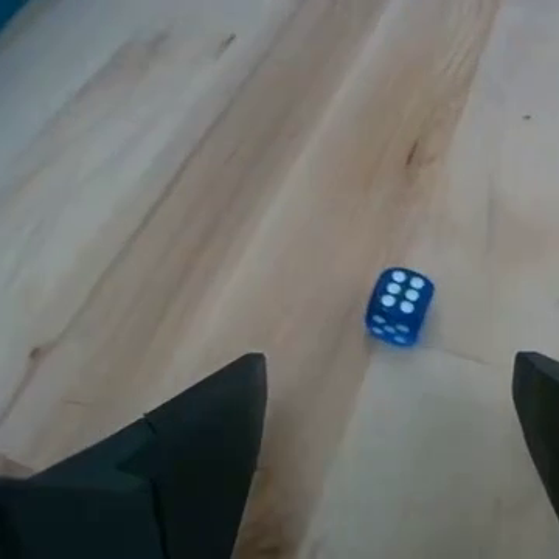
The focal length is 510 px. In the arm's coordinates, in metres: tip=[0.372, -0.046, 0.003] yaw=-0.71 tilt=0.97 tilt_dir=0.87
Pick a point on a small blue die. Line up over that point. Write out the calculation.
Small blue die: at (398, 305)
Where the gripper would land: (394, 393)
Gap right in the picture ≈ 0.001 m
Gap up in the picture ≈ 0.016 m
Picture right, in the arm's axes = (cos(yaw), sin(yaw)) = (cos(-0.71), sin(-0.71)) = (0.758, -0.652)
Picture up, in the arm's axes = (-sin(yaw), cos(yaw)) = (0.652, 0.758)
Move = gap right × picture right + gap up × picture up = 0.001 × (0.758, -0.652) + 0.016 × (0.652, 0.758) = (0.011, 0.011) m
Goal = tip + move = (0.372, -0.046) + (0.011, 0.011) = (0.383, -0.035) m
Distance to move = √(0.011² + 0.011²) = 0.016 m
Lined up before the move (within 0.02 m)? 0.016 < 0.02, so yes
